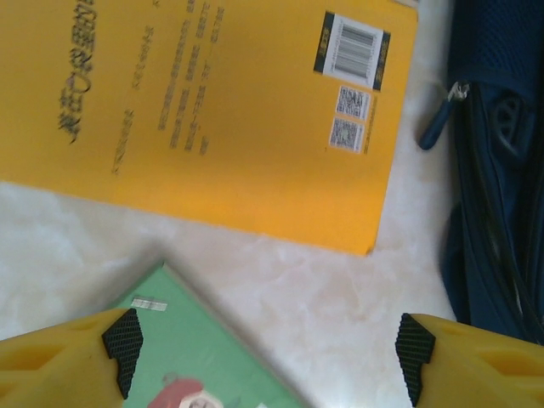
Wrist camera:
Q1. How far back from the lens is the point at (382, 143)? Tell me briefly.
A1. The point at (382, 143) lies at roughly 0.180 m from the camera.

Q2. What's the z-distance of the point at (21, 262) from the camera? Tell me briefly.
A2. The z-distance from the camera to the point at (21, 262) is 0.164 m.

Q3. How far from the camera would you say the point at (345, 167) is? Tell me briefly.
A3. The estimated depth of the point at (345, 167) from the camera is 0.176 m.

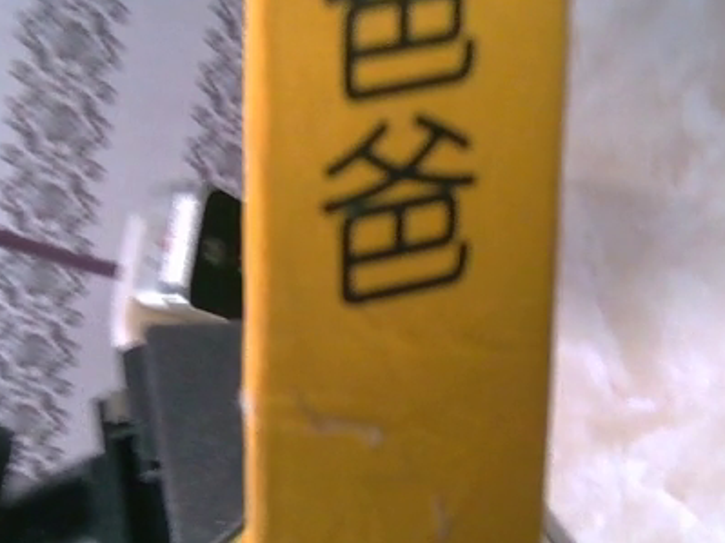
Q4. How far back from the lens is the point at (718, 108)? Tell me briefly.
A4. The point at (718, 108) lies at roughly 0.283 m from the camera.

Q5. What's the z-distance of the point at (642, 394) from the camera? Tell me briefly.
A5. The z-distance from the camera to the point at (642, 394) is 0.294 m.

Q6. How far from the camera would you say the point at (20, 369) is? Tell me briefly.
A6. The estimated depth of the point at (20, 369) from the camera is 0.568 m.

